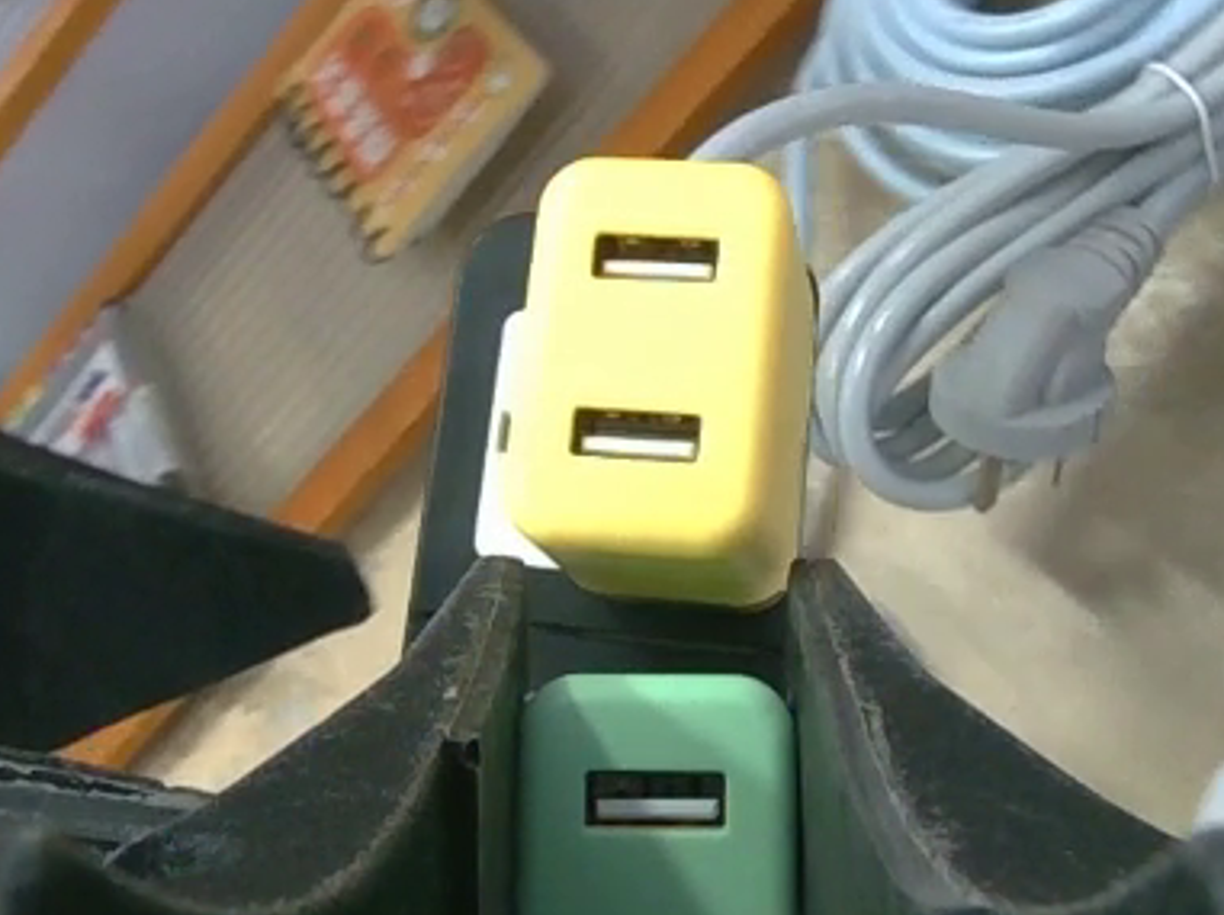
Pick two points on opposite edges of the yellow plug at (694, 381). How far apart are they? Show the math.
True size ≈ 2.7 cm
Opposite edges: (523, 370), (808, 389)
Size in the image = √((808 − 523)² + (389 − 370)²) = 286 px
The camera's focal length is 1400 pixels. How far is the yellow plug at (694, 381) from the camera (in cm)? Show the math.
Distance from the camera = focal length × true size / size in the image = 1400 × 2.7 / 286 = 13.2 cm
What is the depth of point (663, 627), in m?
0.13
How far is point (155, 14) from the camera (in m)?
0.55
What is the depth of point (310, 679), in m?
0.46
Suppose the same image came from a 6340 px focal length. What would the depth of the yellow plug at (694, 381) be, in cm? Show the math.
Distance from the camera = focal length × true size / size in the image = 6340 × 2.7 / 286 = 59.9 cm
